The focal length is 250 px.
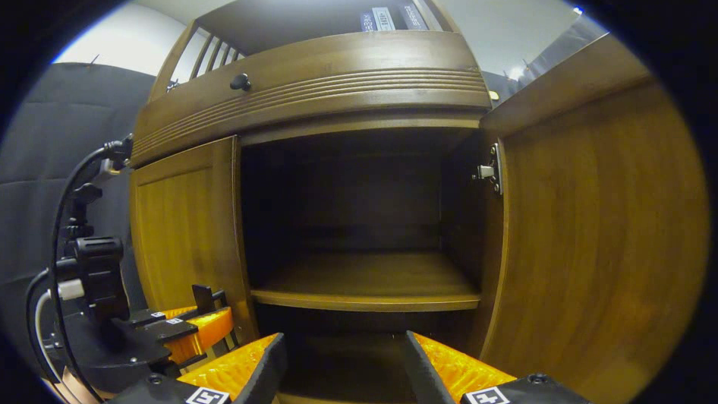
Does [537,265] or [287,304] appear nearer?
[537,265]

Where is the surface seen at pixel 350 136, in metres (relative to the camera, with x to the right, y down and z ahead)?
(-0.010, -0.092, 0.291)

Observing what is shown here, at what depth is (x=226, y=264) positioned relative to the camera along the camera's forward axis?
0.250 metres

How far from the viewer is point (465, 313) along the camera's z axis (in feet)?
0.975

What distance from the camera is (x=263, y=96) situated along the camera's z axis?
0.838 ft

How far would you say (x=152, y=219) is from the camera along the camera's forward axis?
10.85 inches

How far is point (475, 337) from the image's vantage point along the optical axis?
9.11 inches

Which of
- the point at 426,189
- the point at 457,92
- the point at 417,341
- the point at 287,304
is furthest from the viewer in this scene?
the point at 426,189

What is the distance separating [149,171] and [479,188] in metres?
0.477

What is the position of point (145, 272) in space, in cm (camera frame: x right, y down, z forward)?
(-36.9, 12.0, 28.1)

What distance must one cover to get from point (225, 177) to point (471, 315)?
1.217 feet

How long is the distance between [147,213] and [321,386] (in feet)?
1.667

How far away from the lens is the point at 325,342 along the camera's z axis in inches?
22.15

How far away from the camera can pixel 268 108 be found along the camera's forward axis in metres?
0.252

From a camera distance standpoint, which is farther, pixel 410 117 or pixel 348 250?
pixel 348 250

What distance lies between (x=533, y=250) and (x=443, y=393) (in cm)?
14.6

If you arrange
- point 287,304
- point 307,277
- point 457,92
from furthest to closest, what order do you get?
1. point 307,277
2. point 287,304
3. point 457,92

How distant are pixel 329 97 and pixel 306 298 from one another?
0.890 feet

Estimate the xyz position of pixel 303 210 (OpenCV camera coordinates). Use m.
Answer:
(-0.145, 0.024, 0.624)

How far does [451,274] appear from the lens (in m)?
0.343

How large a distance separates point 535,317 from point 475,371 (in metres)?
0.100

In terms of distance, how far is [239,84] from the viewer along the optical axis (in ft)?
0.805

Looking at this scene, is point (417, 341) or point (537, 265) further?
point (537, 265)
